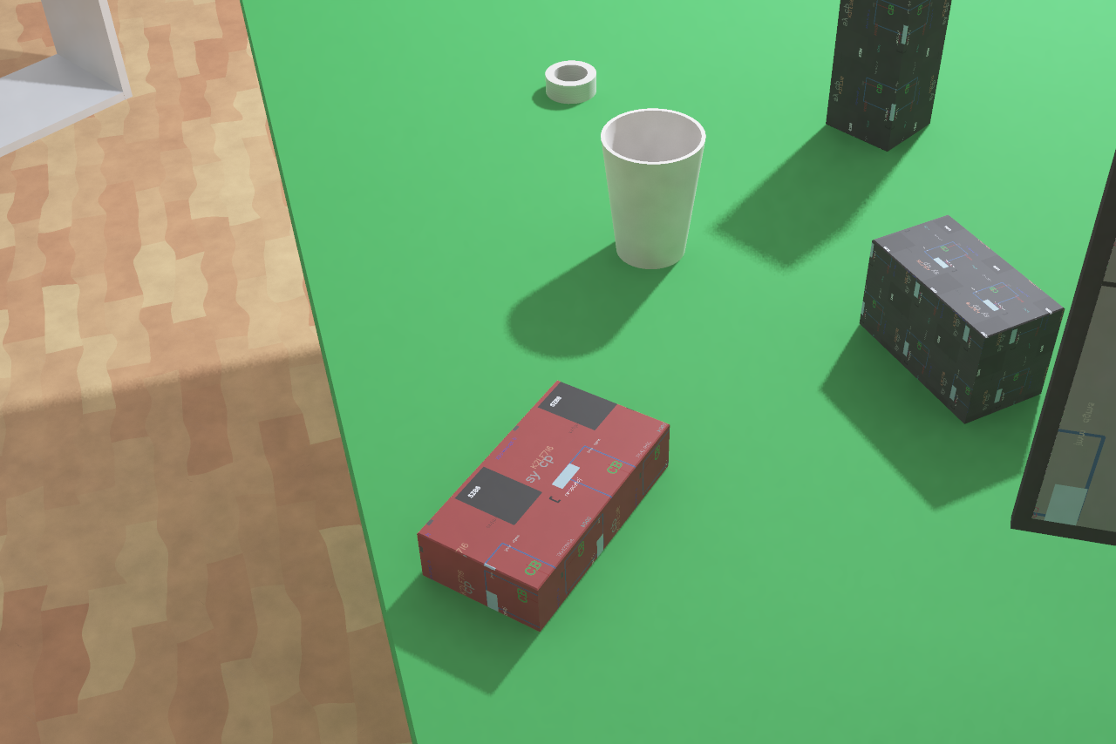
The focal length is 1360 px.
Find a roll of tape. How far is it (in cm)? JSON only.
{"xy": [570, 82], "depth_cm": 127.7}
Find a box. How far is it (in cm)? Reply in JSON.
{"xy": [959, 317], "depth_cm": 91.2}
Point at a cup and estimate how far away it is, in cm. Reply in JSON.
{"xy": [652, 187], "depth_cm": 102.6}
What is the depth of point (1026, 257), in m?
1.09
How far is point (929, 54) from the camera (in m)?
1.18
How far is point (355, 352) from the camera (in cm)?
102.2
